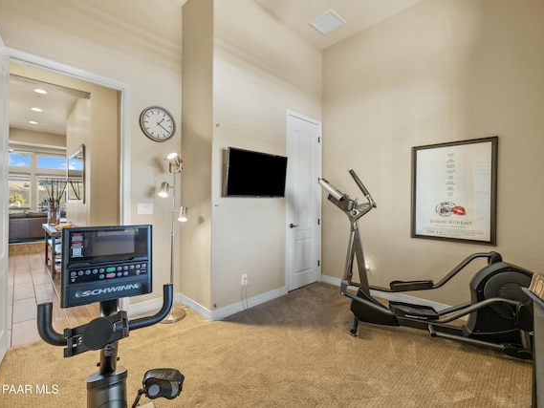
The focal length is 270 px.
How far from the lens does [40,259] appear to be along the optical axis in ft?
18.1

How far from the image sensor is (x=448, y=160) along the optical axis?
3.01 meters

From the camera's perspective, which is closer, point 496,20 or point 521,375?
point 521,375

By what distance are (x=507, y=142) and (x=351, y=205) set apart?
5.22 feet

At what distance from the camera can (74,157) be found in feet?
16.1

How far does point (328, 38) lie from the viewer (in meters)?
3.94

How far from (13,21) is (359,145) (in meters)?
3.74

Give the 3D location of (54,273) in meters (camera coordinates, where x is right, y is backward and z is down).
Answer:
(-3.42, -4.27, 1.09)

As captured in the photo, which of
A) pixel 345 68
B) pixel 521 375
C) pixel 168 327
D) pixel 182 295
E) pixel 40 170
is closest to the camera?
pixel 521 375

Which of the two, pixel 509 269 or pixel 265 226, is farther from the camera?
pixel 265 226

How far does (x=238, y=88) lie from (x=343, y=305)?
282 centimetres

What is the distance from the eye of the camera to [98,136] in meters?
3.98

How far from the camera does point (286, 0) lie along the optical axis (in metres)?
3.23

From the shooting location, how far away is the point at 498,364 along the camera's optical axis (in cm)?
211

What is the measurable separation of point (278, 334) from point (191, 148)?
86.4 inches

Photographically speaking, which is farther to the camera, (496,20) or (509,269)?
(496,20)

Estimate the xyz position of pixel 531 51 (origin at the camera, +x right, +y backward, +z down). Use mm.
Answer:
(2403, -2567, -1419)

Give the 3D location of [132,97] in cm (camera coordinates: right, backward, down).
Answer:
(-150, -293, -114)

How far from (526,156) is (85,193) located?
5.53 meters

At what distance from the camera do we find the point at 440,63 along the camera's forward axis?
10.2 ft

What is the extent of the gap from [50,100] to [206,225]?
5.07 meters

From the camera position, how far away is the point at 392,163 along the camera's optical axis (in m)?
3.46

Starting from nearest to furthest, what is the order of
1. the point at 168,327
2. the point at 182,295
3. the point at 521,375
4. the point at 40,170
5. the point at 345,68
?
1. the point at 521,375
2. the point at 168,327
3. the point at 182,295
4. the point at 345,68
5. the point at 40,170
